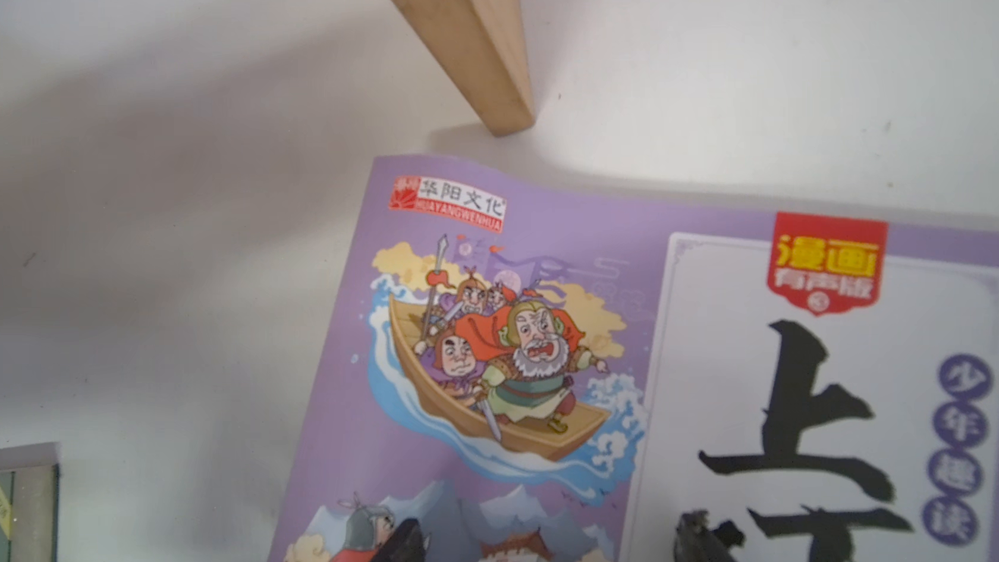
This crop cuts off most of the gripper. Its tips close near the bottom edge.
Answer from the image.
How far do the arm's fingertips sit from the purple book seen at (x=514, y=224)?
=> Looks like 7.7 centimeters.
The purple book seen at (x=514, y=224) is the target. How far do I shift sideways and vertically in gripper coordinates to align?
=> Move 0.9 centimeters to the left and 5.8 centimeters up.
